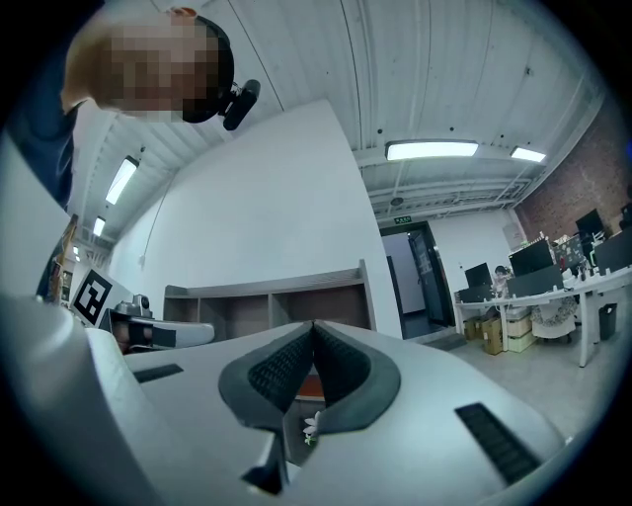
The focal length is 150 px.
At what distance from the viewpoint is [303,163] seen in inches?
28.68

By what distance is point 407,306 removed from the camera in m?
3.167

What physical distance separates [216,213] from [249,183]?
26.4 cm

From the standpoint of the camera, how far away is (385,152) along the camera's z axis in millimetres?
1273

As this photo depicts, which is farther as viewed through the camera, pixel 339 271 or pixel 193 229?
pixel 193 229

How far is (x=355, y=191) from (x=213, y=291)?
0.754 metres

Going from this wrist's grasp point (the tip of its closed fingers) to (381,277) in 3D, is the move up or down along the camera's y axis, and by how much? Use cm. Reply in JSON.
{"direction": "down", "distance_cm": 3.8}

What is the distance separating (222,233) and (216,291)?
0.299 m

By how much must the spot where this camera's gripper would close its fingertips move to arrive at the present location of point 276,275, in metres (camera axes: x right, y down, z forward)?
(-0.146, 0.044, 0.438)

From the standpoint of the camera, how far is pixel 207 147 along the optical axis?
51.10 inches

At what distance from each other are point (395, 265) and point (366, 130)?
3.143 m

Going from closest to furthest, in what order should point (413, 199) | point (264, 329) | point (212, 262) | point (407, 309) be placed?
1. point (264, 329)
2. point (212, 262)
3. point (413, 199)
4. point (407, 309)

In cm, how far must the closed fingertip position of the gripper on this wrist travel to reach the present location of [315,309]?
39.3

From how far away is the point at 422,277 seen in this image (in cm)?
320.9

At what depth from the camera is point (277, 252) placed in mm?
577

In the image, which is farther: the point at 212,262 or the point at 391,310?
the point at 212,262

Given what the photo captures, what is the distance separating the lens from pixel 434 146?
109.6cm

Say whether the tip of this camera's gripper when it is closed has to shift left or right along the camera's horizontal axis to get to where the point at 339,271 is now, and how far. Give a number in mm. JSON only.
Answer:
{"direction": "right", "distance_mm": 82}

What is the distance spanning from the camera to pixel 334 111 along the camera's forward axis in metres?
1.181

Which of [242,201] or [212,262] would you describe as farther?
[242,201]

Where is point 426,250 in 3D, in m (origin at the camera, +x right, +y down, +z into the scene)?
(2.588, 0.027, 3.064)

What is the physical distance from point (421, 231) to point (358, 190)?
3546mm

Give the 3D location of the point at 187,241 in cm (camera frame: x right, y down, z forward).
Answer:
(-83.2, -5.0, 77.9)

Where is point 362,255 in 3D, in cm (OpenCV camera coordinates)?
(15.9, 2.1, 50.0)

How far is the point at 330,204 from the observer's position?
599mm

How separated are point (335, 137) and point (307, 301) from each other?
89.2 cm

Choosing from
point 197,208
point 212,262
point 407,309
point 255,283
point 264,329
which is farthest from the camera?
point 407,309
